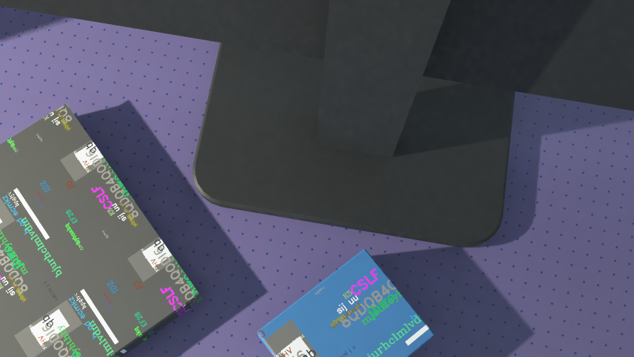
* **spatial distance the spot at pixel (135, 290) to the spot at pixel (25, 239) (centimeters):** 8.2
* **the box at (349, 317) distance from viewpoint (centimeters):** 52.3
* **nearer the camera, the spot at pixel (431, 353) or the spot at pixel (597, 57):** spot at pixel (597, 57)
